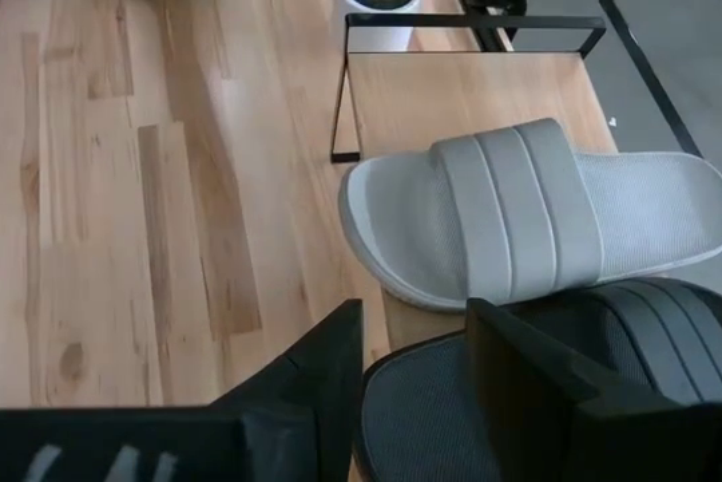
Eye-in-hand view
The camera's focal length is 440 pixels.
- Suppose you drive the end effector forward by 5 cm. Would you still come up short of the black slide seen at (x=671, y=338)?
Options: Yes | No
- Yes
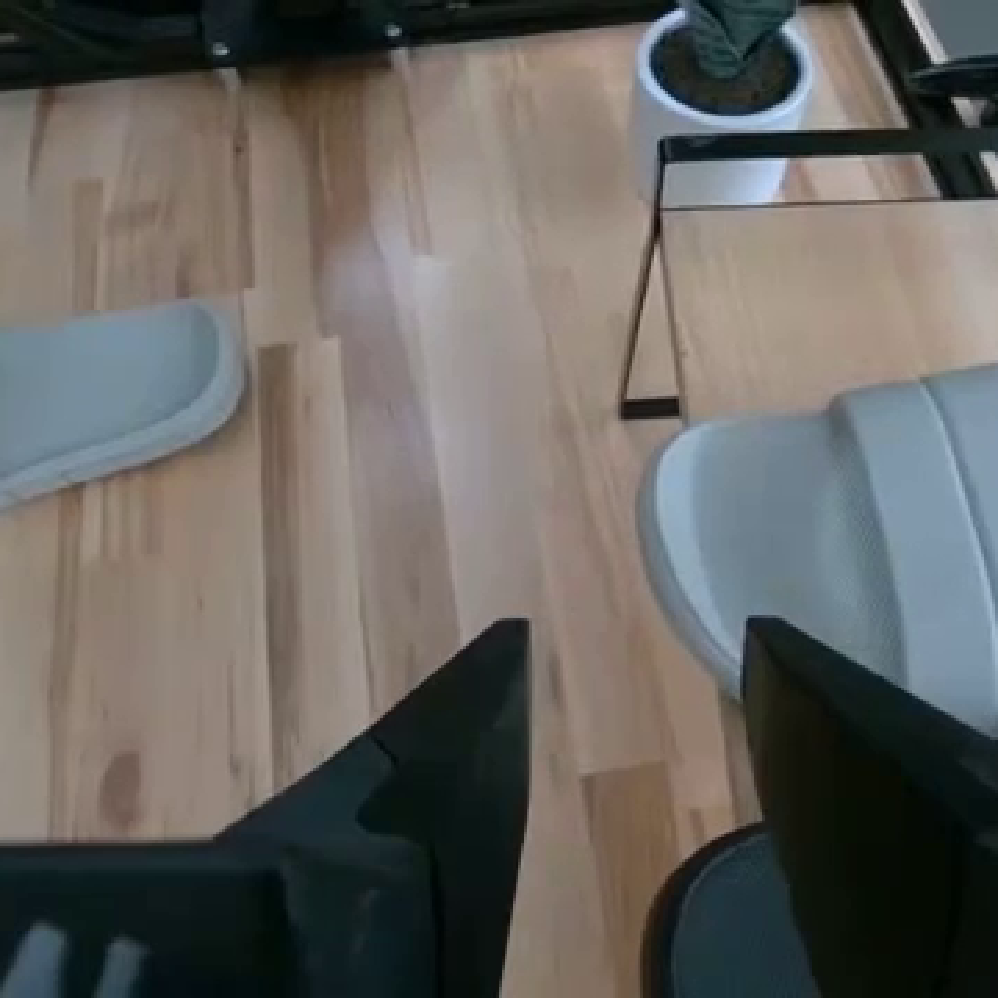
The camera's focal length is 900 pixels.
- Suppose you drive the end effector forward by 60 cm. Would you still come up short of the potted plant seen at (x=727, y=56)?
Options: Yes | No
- No
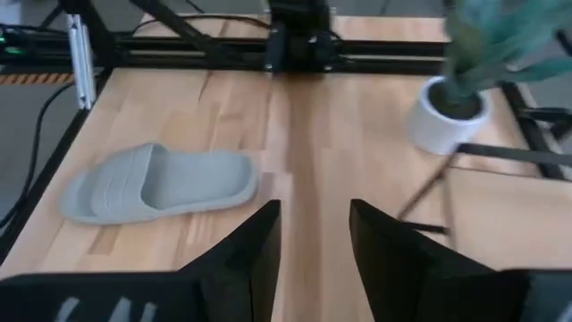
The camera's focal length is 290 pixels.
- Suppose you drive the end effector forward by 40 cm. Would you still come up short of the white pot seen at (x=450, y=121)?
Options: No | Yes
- No
